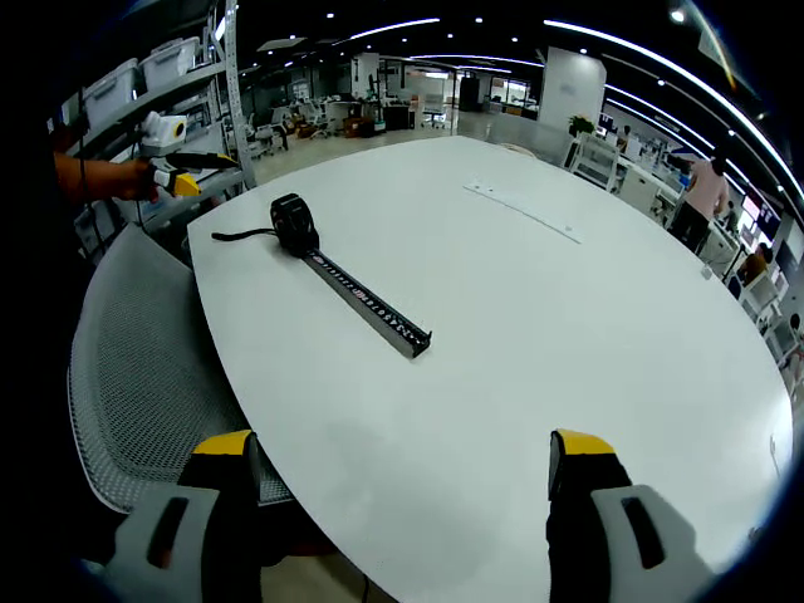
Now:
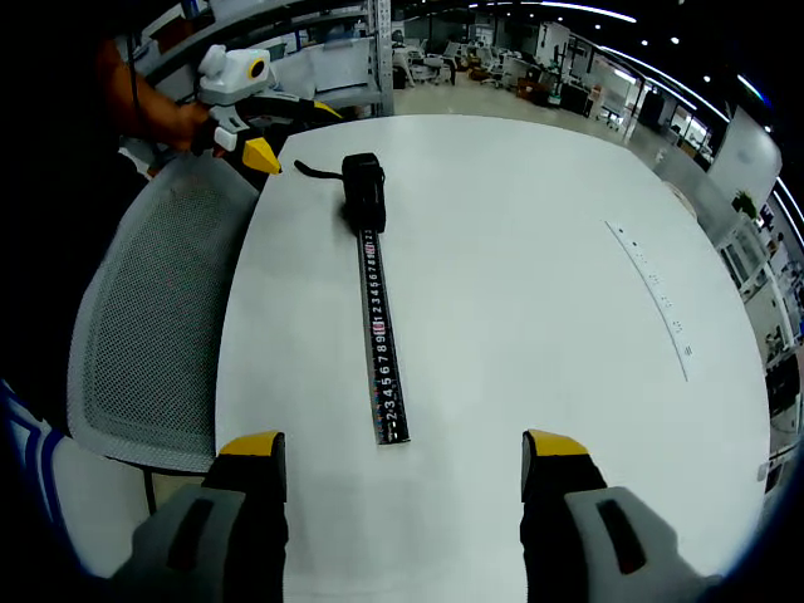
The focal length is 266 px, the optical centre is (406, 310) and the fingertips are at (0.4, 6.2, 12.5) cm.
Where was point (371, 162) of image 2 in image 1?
[293, 199]
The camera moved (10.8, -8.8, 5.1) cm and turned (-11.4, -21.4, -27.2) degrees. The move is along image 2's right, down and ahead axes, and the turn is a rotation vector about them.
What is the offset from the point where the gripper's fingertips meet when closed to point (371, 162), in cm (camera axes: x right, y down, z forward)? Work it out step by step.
Match in image 1: (293, 199)
Lens distortion: large, but it has little effect on this depth
With the camera's turn undone = (293, 199) rotated by (11.4, 21.4, 27.2) degrees = (467, 119)
Disparity in x = 467 - 371 = 96 px
Pixels from centre = 467 - 406 = 61 px
Depth = (focal length × move right - pixels from centre × move ahead) / disparity = (266 × 10.8 - 61 × 5.1) / 96 = (2872.8 - 311.1) / 96 = 2561.7 / 96 = 26.7 cm
Right of the camera ≈ -4.0 cm
Down from the camera ≈ -16.9 cm
Offset = (right, down, depth) - fingertips = (-4.0, -16.9, 26.7) - (0.4, 6.2, 12.5) = (-4.4, -23.1, 14.2) cm
Would the fingertips close on that exact spot? no
